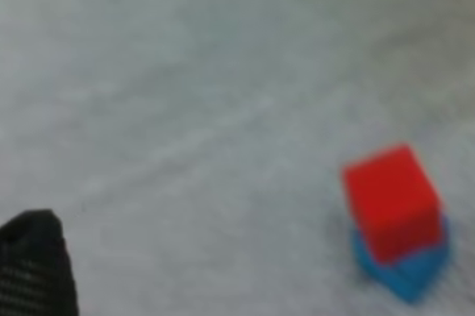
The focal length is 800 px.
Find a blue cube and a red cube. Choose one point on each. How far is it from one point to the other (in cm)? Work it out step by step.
Blue cube: at (407, 266), depth ≈ 40.3 cm
Red cube: at (391, 202), depth ≈ 38.8 cm
Difference in the image plane ≈ 3.6 cm
Depth difference = 40.3 - 38.8 = 1.5 cm
Distance = √(difference in the image plane² + depth difference²) = √(3.6² + 1.5²) = 3.9 cm
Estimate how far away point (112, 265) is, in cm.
44.8
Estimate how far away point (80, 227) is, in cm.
46.6
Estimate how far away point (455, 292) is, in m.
0.409
